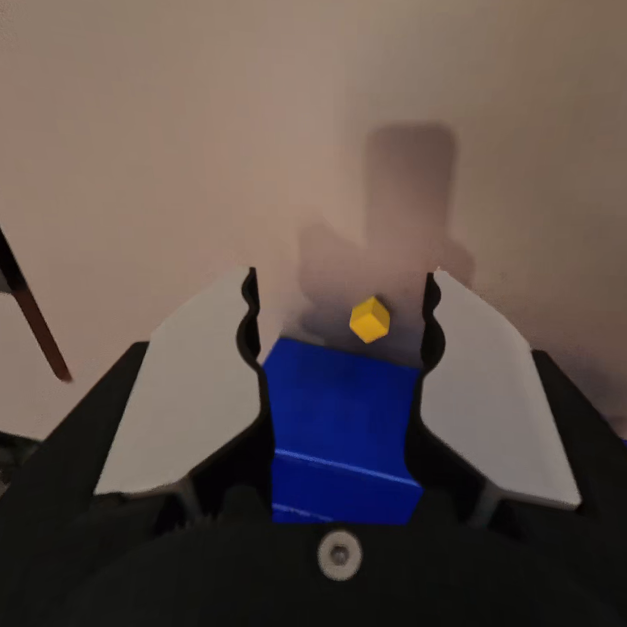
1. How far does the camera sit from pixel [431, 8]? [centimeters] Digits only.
15.7
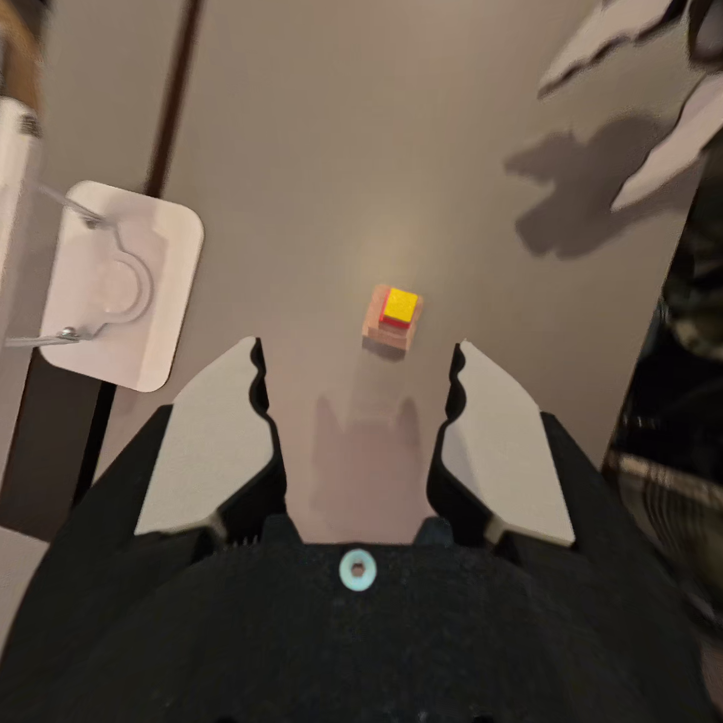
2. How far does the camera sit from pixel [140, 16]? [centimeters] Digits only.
34.6
